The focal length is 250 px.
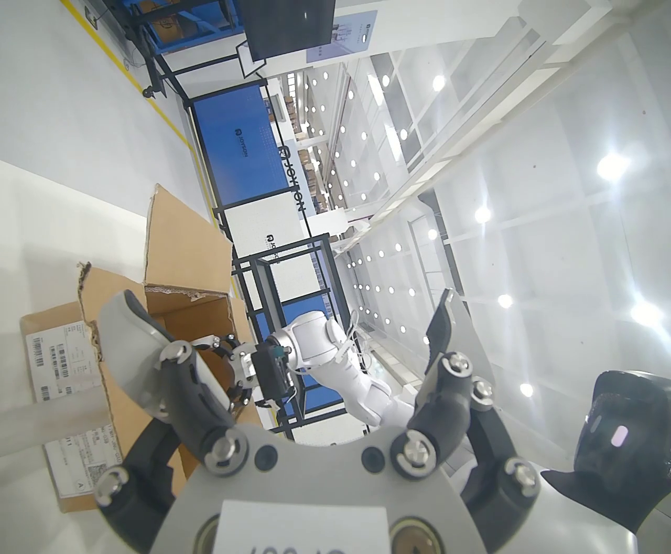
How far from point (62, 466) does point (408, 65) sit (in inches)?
234.02

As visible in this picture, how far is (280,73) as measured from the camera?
10.511ft

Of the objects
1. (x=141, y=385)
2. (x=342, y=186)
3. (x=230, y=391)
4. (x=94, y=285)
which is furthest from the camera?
(x=342, y=186)

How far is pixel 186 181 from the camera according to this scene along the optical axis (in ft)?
8.58

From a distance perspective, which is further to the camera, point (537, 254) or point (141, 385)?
point (537, 254)

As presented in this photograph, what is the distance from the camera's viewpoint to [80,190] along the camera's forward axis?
1163 mm

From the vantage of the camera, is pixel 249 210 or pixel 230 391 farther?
pixel 249 210

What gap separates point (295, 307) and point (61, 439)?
3080 millimetres

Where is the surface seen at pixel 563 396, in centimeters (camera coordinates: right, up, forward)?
(412.2, -194.7, 396.8)

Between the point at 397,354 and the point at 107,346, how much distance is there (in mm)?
7443

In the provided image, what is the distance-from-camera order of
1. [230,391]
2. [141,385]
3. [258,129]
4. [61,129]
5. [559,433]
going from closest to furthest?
[141,385] < [230,391] < [61,129] < [258,129] < [559,433]

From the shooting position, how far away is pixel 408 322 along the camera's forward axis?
6.74 m

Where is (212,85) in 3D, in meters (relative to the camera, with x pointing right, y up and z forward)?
(-1.406, 2.550, 3.130)

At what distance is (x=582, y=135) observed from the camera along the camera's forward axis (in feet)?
11.35

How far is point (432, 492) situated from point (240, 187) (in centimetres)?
360.0

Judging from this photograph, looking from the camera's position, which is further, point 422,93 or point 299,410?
point 422,93

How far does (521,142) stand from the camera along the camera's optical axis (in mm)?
4058

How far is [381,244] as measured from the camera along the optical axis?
22.671ft

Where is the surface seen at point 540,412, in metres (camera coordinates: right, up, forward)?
(4.033, -2.378, 4.325)

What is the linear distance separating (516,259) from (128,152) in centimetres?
558.8

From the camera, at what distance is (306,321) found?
1.624 ft

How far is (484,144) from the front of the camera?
448.2 cm

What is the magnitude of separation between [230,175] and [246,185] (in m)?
0.25
